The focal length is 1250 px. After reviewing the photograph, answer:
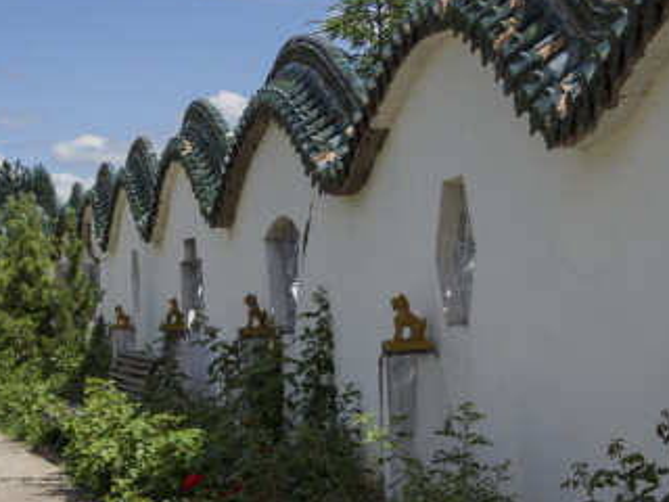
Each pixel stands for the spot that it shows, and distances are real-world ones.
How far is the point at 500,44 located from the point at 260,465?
3.61m

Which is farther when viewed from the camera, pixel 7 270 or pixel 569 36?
pixel 7 270

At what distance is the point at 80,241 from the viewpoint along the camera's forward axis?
2179cm

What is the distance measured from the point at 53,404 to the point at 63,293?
6.48 m

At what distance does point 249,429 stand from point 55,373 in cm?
1000

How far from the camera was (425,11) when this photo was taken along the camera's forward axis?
7.28 m

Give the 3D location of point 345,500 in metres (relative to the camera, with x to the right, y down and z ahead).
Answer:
(0.06, 1.45, 7.27)

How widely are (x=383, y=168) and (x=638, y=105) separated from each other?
3382 millimetres

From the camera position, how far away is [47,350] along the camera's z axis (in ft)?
65.0

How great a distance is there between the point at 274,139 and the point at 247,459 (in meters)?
3.66

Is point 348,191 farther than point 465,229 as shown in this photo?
Yes

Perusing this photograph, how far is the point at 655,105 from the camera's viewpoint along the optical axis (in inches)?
207

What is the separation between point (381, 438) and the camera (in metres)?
7.32

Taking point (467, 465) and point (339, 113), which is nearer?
point (467, 465)

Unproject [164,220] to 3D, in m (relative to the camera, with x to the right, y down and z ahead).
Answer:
(-2.26, -0.40, 16.44)

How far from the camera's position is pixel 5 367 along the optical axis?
751 inches

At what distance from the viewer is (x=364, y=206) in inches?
355

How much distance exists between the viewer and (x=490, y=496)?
6501mm

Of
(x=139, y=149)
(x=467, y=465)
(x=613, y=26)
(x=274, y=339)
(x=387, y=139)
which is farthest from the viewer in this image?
(x=139, y=149)

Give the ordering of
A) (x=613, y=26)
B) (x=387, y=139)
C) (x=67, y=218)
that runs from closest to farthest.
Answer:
(x=613, y=26) → (x=387, y=139) → (x=67, y=218)

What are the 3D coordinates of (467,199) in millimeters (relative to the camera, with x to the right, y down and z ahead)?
(758, -294, 7282)

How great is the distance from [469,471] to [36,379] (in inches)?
492

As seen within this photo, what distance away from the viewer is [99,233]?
852 inches
